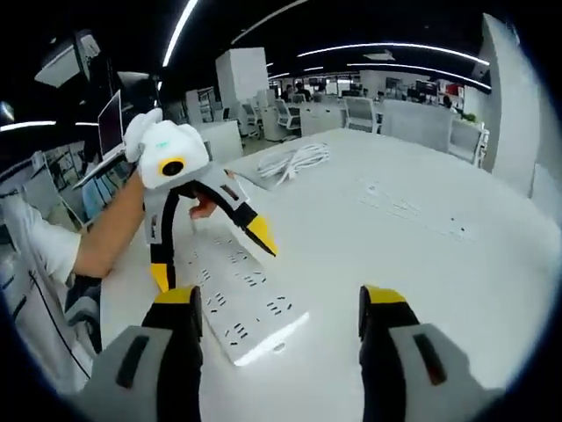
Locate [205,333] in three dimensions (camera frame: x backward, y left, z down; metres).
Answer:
(-0.166, 0.085, 0.142)

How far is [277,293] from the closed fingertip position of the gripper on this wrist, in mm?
66

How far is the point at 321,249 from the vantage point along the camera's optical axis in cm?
25.9

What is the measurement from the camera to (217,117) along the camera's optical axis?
3.274 m

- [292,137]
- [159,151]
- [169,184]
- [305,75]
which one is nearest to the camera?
[159,151]

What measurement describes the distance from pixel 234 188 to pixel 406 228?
0.276 meters

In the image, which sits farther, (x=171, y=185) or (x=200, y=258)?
(x=200, y=258)

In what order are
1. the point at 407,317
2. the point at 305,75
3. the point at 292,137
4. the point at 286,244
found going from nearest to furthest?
1. the point at 407,317
2. the point at 286,244
3. the point at 292,137
4. the point at 305,75

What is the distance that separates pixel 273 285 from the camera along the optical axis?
192 mm

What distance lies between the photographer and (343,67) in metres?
3.683

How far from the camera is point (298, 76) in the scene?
436.5 centimetres

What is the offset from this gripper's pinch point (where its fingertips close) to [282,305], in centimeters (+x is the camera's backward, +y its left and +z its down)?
(-4.1, 0.9, 4.1)

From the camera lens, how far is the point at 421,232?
0.802 feet

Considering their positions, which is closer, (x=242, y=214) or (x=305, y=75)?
(x=242, y=214)

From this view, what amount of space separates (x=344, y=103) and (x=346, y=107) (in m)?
0.069

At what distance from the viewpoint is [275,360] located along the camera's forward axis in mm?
139

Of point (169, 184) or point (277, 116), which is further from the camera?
point (277, 116)

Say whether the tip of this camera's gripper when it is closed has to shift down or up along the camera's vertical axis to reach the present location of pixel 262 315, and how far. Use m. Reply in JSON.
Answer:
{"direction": "down", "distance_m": 0.050}

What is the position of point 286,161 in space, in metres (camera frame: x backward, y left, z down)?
(-0.462, -0.017, -0.123)

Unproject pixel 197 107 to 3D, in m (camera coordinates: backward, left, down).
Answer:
(-4.526, 2.471, -3.039)

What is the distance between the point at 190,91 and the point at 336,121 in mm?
4495

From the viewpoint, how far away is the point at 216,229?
0.326 m

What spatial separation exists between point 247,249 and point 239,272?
0.075 metres

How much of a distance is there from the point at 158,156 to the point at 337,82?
5362 mm

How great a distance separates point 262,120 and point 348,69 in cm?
291.6

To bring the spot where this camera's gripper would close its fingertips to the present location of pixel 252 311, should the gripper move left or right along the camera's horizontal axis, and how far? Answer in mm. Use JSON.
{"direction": "left", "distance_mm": 40}

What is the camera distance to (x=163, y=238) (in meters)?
0.174
